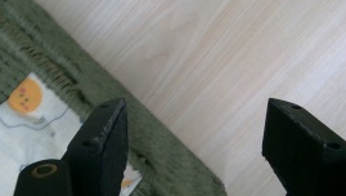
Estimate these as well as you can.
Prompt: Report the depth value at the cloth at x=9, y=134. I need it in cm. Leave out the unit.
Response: 25.2

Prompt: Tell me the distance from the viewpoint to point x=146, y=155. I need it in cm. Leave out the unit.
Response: 16.5

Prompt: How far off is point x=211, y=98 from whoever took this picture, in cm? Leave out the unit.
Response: 26.7

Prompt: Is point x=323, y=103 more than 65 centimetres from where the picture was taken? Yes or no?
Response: no

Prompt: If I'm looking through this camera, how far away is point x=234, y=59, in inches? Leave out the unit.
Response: 10.4

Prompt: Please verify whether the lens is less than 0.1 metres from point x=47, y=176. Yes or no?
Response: yes

